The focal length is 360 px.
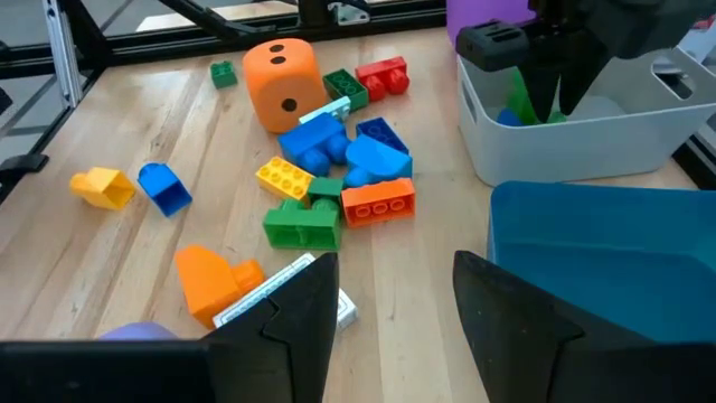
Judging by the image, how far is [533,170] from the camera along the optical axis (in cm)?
32.4

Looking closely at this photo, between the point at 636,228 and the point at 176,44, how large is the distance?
25.88 inches

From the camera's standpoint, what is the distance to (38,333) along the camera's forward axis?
30.2cm

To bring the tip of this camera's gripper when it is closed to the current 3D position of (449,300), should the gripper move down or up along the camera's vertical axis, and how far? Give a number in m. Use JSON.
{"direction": "down", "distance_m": 0.057}

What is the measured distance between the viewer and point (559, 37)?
0.902 feet

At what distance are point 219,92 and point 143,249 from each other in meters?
0.26

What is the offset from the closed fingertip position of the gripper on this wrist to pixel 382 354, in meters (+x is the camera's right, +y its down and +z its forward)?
(0.006, 0.091, 0.153)

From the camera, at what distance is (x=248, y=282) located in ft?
0.94

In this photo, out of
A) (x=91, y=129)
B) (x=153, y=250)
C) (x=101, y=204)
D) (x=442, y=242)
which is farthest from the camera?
(x=91, y=129)

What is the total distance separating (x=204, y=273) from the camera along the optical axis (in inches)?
11.30

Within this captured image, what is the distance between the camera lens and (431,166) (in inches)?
14.83

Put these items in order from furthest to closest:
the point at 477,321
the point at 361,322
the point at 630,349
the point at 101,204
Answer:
the point at 101,204 → the point at 361,322 → the point at 477,321 → the point at 630,349

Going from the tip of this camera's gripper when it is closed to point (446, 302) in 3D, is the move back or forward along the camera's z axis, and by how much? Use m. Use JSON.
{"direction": "forward", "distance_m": 0.174}

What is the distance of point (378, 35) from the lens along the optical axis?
56.9 cm

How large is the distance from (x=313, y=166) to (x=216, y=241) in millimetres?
118

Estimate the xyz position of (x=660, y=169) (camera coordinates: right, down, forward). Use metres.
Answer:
(0.286, -0.032, 0.340)

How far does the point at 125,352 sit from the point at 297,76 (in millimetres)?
381

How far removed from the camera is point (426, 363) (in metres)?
0.26

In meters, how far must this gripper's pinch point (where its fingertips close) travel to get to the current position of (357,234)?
0.22

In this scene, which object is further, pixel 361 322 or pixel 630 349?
pixel 361 322

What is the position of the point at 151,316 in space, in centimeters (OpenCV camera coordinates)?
(-17.4, 9.4, 30.1)

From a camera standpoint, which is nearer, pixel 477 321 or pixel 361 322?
pixel 477 321

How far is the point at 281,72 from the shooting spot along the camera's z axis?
37.8 centimetres

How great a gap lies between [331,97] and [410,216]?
206 mm

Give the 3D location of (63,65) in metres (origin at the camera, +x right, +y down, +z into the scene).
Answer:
(-0.432, -0.201, 0.522)

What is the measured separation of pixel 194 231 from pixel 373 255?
0.18m

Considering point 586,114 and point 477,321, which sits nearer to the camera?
point 477,321
